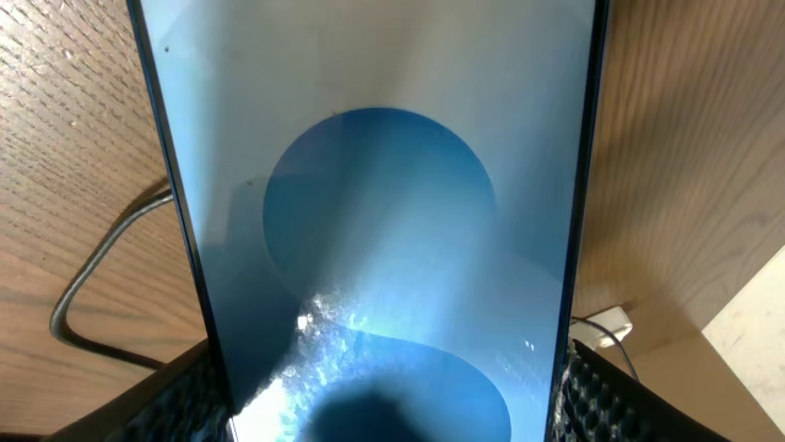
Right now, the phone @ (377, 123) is 59mm from the gripper tips.
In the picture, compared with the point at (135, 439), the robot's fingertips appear higher.
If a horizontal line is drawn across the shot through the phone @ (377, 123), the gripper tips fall below it.
